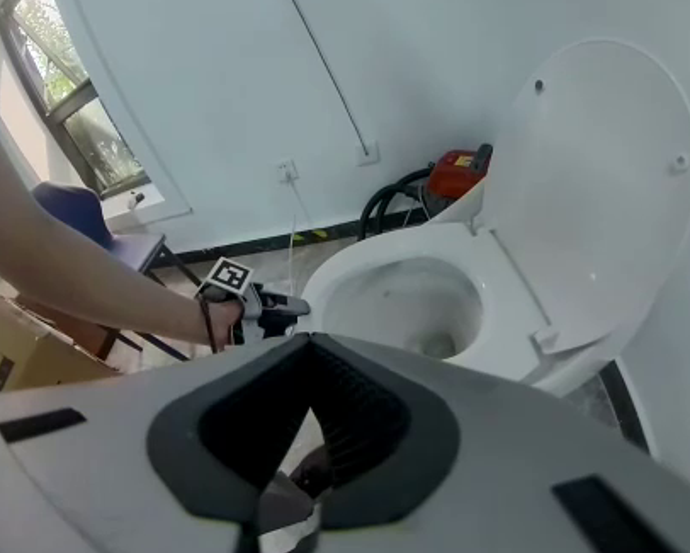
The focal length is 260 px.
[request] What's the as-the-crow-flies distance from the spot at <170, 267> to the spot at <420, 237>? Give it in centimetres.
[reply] 145.5 centimetres
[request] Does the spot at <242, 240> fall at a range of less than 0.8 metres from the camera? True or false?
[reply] false
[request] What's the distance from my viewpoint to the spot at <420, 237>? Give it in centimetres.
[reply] 58.5 centimetres
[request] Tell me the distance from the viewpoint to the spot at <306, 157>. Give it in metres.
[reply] 0.913 metres
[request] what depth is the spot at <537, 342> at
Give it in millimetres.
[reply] 388 millimetres
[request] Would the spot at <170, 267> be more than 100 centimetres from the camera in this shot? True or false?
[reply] true
